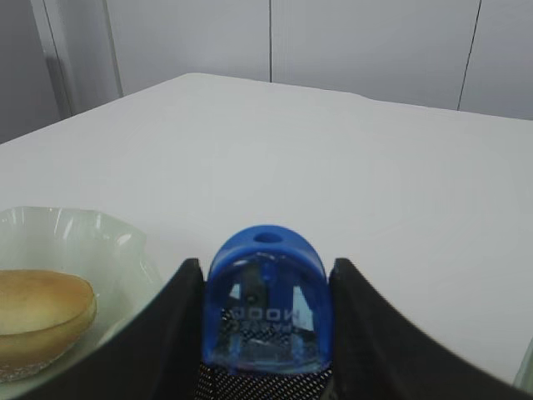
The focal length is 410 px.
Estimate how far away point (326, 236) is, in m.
0.409
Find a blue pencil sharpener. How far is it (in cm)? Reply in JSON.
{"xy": [269, 314], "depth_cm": 10.3}
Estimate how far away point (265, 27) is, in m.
0.903
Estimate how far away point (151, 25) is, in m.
1.031
